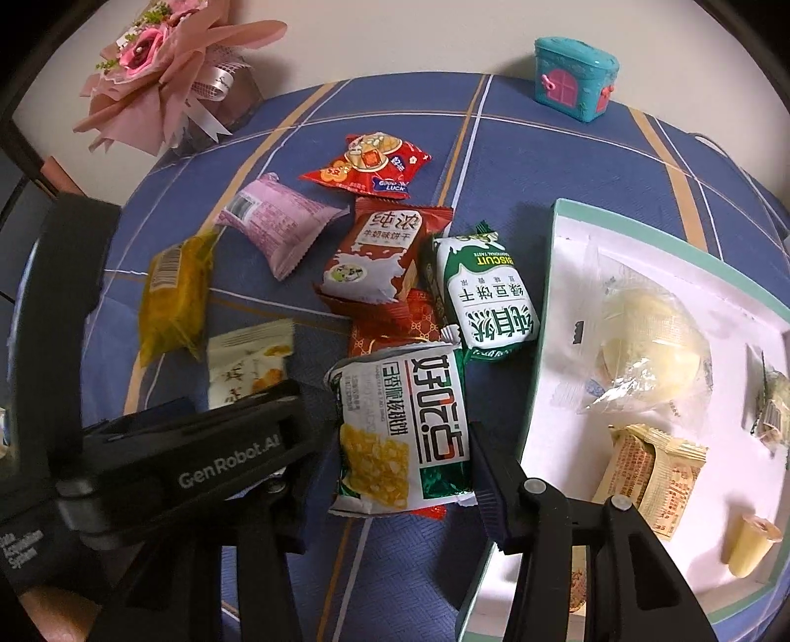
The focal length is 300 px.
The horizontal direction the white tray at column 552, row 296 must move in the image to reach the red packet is left.
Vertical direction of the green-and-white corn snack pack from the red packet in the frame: down
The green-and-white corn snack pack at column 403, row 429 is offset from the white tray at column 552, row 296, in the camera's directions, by 0.070 meters to the left, 0.053 meters down and 0.021 meters back.
